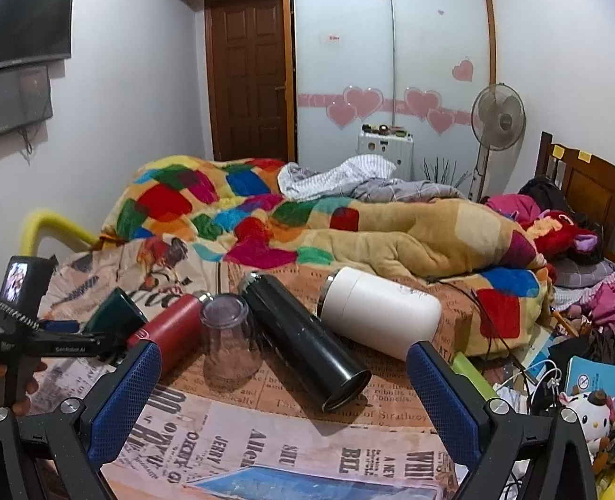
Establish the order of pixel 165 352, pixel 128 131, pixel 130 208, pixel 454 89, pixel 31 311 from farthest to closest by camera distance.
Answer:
pixel 454 89, pixel 128 131, pixel 130 208, pixel 165 352, pixel 31 311

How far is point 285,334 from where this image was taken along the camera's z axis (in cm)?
30.5

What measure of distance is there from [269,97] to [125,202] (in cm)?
215.9

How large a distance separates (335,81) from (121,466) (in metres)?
2.233

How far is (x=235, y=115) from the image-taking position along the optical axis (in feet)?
8.645

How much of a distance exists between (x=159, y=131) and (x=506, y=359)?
97.52 inches

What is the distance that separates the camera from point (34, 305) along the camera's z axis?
0.184 meters

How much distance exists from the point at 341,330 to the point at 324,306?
36 millimetres

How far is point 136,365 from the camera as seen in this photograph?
3.32 inches

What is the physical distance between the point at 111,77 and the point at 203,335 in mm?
1914

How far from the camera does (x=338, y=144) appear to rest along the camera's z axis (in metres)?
2.079

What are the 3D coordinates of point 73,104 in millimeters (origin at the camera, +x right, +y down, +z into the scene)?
(-1234, -820, 1051)

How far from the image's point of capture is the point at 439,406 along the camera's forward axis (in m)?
0.084

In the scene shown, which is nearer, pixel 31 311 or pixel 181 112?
pixel 31 311

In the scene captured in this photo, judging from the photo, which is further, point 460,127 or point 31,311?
point 460,127

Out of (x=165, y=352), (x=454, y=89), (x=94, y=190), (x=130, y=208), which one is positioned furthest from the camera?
(x=454, y=89)

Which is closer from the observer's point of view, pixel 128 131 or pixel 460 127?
pixel 128 131

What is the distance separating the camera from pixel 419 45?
5.268 feet

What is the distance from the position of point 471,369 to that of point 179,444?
47.8 cm

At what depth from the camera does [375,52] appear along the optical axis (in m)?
1.696

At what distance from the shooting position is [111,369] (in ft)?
1.000

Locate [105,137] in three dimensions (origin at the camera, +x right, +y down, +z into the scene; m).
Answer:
(-1.217, -0.713, 1.387)

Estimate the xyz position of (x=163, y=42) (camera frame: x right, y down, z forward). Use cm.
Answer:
(-112.1, -172.5, 173.0)
